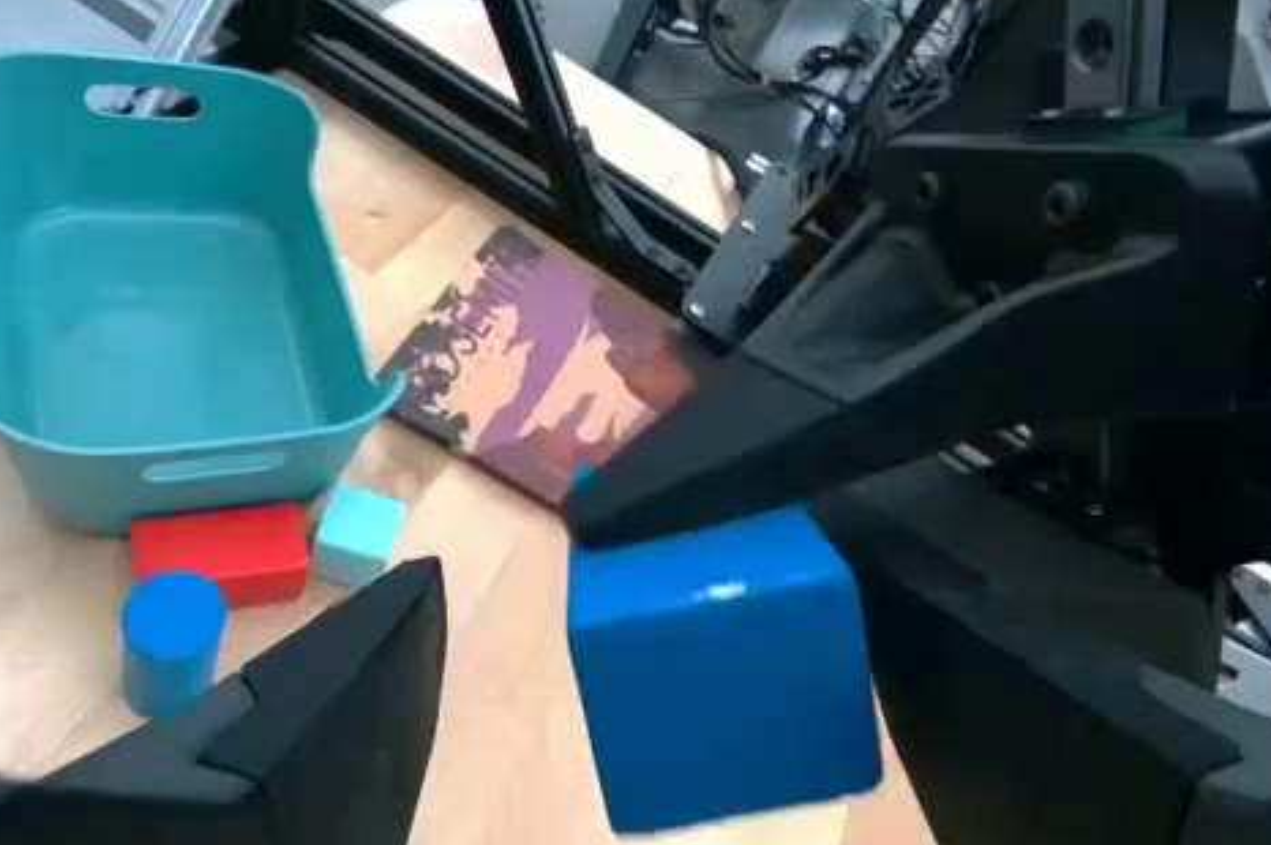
Which way, left or right, should the teal tray at (25, 140) be dragged across the image to reach the red block at (219, 546)? Right
Is the blue cube at (729, 669) narrow enough for gripper fingers that max out at 6 centimetres? Yes
i need to know: does the teal tray at (25, 140) go farther from the camera or closer to the camera when it's moved to the blue cube at (729, 669)? Closer
